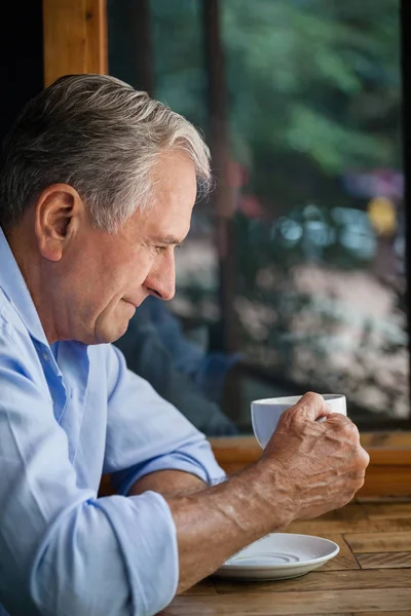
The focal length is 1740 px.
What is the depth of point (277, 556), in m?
1.627
